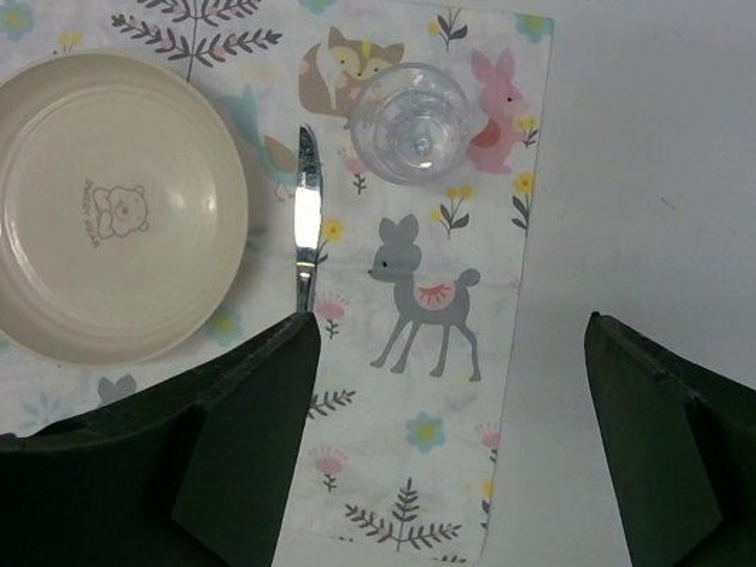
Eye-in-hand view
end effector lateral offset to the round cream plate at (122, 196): Left 215 millimetres
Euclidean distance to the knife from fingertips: 237 millimetres
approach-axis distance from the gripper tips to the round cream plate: 182 millimetres
